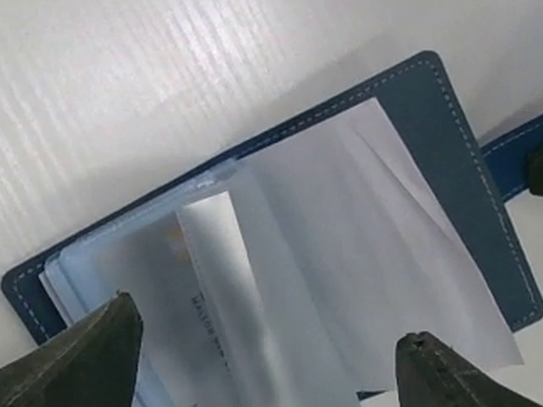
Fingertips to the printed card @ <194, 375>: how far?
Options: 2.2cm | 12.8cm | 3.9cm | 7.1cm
7.1cm
